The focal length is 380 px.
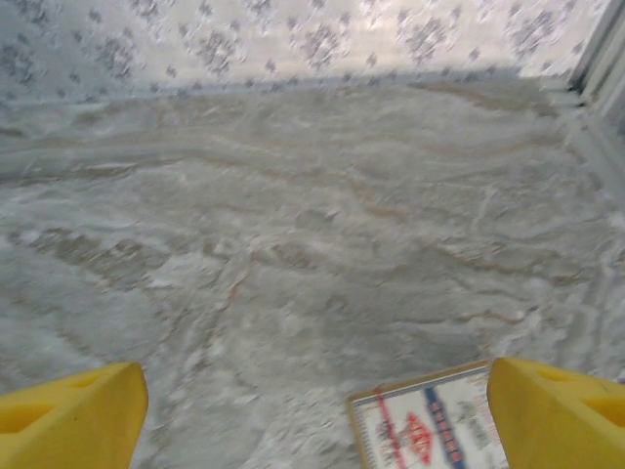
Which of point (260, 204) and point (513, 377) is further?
point (260, 204)

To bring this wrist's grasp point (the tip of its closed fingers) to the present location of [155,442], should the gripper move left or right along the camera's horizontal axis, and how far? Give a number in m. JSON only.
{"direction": "left", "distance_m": 0.094}

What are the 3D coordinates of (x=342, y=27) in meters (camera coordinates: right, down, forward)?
(0.030, -0.222, 0.406)

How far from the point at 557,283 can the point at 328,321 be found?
0.165m

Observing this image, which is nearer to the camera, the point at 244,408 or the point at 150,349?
the point at 244,408

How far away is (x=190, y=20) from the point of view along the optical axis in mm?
396

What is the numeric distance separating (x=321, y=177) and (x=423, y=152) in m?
0.099

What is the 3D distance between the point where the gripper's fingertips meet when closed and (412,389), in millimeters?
143

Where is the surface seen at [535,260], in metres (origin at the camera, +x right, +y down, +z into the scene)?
(0.165, 0.019, 0.281)

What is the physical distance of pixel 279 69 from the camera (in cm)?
44.1

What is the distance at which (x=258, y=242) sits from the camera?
0.305m

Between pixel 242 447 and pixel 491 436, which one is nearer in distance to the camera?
pixel 491 436

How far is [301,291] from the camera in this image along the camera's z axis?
0.276m

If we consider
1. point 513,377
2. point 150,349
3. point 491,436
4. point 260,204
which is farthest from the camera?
point 260,204

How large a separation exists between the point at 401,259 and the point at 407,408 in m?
0.112

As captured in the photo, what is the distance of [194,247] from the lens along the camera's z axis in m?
0.305

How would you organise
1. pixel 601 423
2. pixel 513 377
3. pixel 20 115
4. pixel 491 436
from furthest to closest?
pixel 20 115 > pixel 491 436 > pixel 513 377 > pixel 601 423

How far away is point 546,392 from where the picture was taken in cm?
7.2

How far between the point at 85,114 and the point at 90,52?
6.9 cm

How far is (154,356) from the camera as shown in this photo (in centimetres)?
25.4

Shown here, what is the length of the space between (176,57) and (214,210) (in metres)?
0.217

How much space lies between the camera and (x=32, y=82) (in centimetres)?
44.7

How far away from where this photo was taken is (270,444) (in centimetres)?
21.8

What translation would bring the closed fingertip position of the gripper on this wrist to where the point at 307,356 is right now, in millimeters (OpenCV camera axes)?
(-5, 43, 155)

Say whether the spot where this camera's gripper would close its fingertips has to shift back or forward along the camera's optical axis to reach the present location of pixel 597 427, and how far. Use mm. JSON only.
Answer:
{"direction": "back", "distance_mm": 33}

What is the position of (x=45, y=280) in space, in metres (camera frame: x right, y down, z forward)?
(-0.209, 0.036, 0.294)

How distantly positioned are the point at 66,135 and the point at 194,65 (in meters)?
0.158
